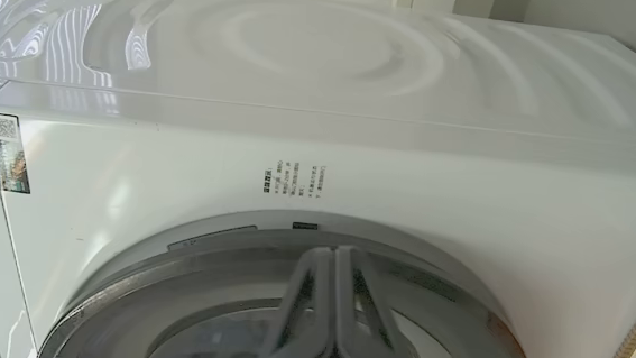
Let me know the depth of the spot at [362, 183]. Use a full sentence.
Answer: From the viewpoint of this photo, the spot at [362, 183] is 0.429 meters away.
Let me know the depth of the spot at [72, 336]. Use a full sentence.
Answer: From the viewpoint of this photo, the spot at [72, 336] is 0.443 meters away.
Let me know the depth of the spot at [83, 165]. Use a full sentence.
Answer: From the viewpoint of this photo, the spot at [83, 165] is 0.412 meters away.
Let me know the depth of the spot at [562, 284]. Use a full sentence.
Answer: From the viewpoint of this photo, the spot at [562, 284] is 0.474 meters away.
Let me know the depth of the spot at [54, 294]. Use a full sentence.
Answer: From the viewpoint of this photo, the spot at [54, 294] is 0.464 meters away.
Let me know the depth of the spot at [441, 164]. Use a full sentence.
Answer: From the viewpoint of this photo, the spot at [441, 164] is 0.427 meters away.
